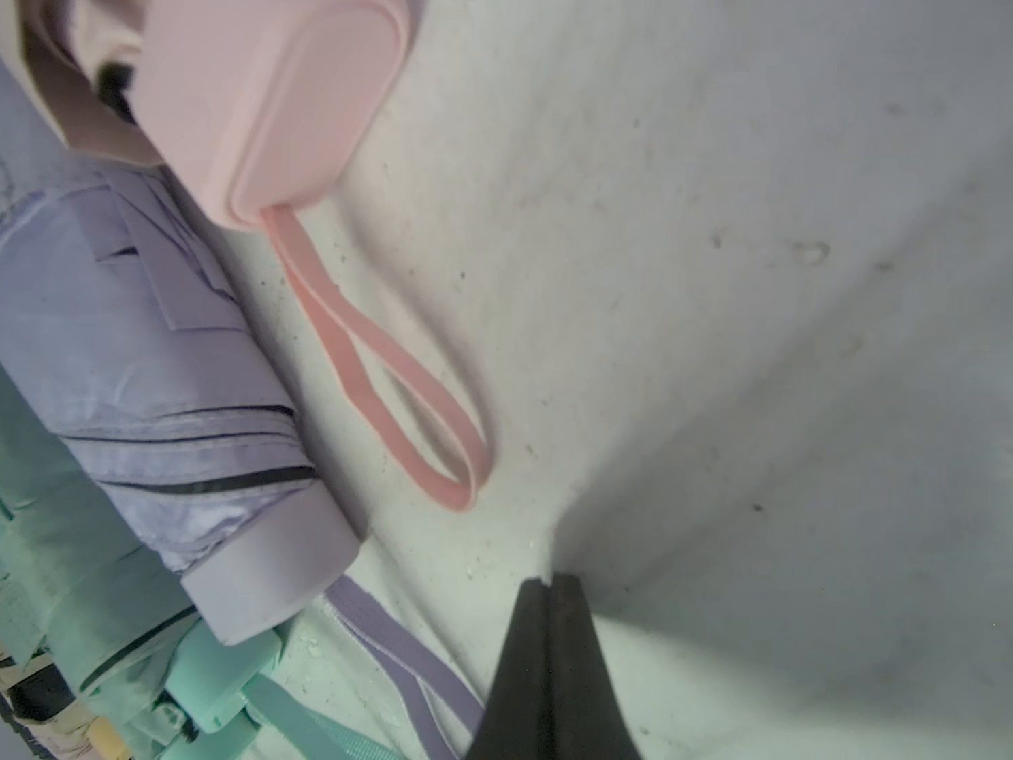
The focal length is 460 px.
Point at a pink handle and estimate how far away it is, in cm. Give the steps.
Location: (338, 321)
Opposite edges: (278, 255), (476, 490)
Apparent span = sqrt((476 - 278)^2 + (490 - 255)^2) = 307 px
True span ≈ 6.1 cm
Distance = focal length * true span / apparent span = 460 * 6.1 / 307 = 9.1 cm
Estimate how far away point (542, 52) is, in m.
0.069
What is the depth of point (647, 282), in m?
0.072
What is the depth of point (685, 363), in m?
0.073
